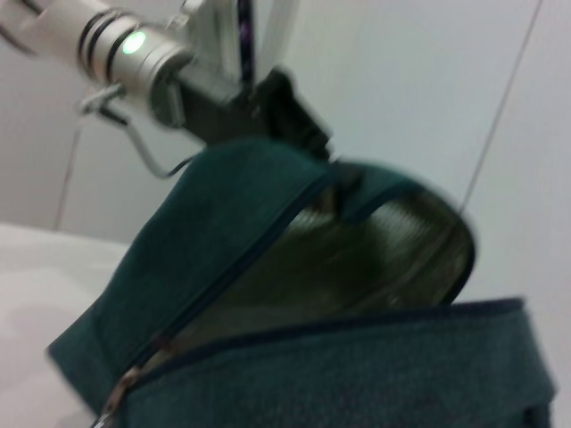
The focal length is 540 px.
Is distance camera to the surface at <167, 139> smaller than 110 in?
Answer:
Yes
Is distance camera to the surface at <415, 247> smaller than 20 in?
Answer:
Yes
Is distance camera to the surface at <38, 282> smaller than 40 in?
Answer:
Yes
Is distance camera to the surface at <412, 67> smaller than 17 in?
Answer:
No
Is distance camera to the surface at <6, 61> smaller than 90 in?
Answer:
Yes
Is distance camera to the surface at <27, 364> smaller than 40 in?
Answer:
Yes
